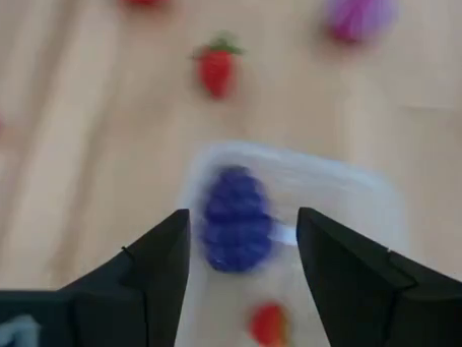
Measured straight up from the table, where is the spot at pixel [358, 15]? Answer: 31 millimeters
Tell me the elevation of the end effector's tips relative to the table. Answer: 118 millimeters
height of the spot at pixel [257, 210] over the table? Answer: 47 millimeters
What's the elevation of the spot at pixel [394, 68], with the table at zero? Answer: 0 millimeters
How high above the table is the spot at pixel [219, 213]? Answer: 47 millimeters
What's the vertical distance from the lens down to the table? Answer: 226 millimeters
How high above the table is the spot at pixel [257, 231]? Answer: 45 millimeters
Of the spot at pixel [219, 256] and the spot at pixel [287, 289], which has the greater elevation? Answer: the spot at pixel [219, 256]
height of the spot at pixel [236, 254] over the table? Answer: 48 millimeters
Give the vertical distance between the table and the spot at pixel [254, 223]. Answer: 45 millimeters
